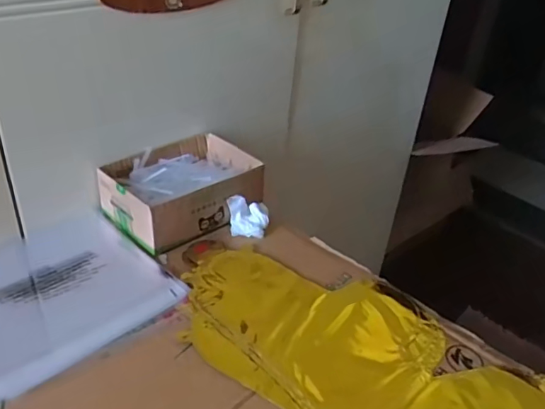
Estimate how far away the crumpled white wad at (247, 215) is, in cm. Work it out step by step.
Edge pixels: (242, 196), (242, 236)
True size ≈ 5.3 cm
Size in pixels = 236 − 196 = 40 px
Focal length ≈ 520 px
Depth = focal length × true size / size in pixels = 520 × 5.3 / 40 = 68.9 cm
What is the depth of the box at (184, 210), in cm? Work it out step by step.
Edge pixels: (107, 215), (261, 161)
True size ≈ 22.2 cm
Size in pixels = √((261 − 107)² + (215 − 161)²) = 163 px
Depth = focal length × true size / size in pixels = 520 × 22.2 / 163 = 70.8 cm
